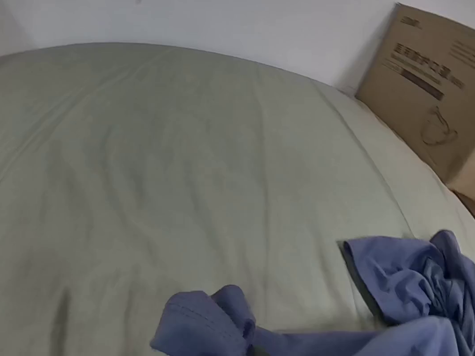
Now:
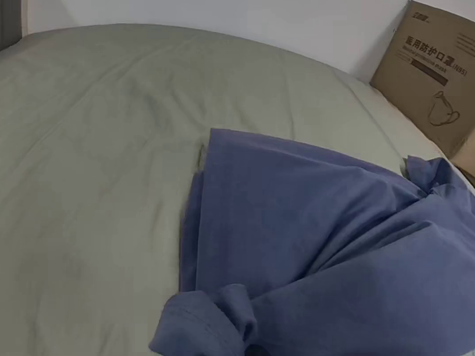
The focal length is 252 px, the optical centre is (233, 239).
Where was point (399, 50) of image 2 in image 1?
[387, 59]
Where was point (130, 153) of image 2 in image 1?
[33, 316]
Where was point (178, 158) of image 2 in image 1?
[95, 323]
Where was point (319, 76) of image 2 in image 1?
[301, 98]
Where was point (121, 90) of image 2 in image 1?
[35, 170]
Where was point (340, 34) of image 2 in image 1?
[322, 43]
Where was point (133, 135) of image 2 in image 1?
[37, 276]
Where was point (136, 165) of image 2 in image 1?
[41, 343]
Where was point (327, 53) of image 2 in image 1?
[308, 64]
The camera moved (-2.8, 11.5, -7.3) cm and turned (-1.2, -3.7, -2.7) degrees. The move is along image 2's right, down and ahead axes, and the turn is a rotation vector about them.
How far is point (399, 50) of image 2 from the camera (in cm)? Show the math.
Same point in image 1: (387, 59)
Lens distortion: too large to triangulate
Estimated depth ≈ 72.0 cm
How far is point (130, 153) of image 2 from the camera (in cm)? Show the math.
Same point in image 1: (33, 316)
Lens distortion: too large to triangulate
Estimated depth ≈ 20.2 cm
